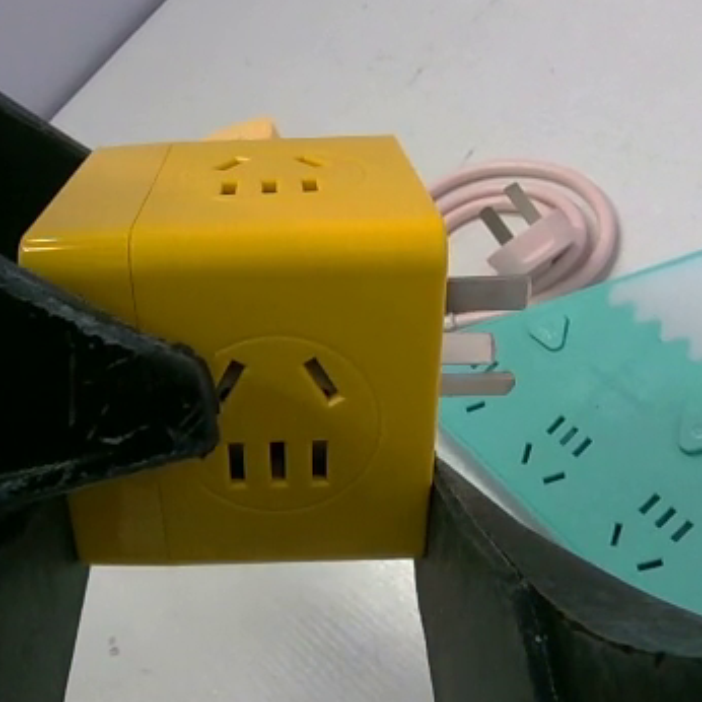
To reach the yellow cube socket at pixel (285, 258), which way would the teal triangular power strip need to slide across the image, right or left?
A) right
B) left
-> B)
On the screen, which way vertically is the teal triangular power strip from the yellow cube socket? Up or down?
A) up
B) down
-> B)
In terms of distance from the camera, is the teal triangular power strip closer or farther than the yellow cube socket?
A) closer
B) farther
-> B)
